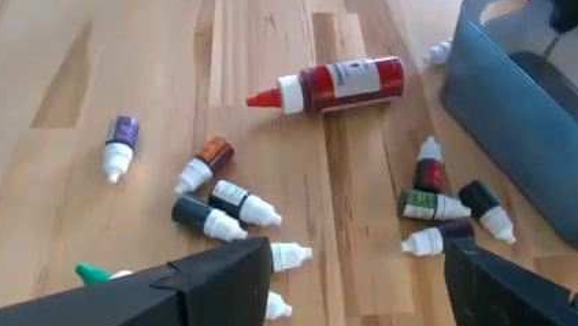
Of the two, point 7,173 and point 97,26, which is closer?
point 7,173

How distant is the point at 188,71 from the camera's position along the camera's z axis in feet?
1.20

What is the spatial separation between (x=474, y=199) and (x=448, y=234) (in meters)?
0.04

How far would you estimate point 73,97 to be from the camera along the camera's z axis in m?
0.35

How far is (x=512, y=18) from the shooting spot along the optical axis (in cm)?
34.6

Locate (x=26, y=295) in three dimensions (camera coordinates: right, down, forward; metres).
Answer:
(-0.151, 0.077, 0.264)

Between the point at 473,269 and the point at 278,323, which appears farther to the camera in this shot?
the point at 278,323

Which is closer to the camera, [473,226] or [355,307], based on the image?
[355,307]

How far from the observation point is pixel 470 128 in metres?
0.33

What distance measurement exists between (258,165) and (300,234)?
62 millimetres

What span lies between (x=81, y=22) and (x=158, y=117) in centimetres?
12.8

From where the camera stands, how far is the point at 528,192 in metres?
0.30

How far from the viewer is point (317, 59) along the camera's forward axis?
0.38 m

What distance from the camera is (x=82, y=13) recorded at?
401 millimetres

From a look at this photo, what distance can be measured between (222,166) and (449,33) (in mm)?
252

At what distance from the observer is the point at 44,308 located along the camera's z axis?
5.8cm

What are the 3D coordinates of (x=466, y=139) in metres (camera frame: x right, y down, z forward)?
(0.139, -0.019, 0.339)

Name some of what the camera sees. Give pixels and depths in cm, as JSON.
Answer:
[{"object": "grey bin", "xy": [560, 139], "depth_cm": 26.0}]
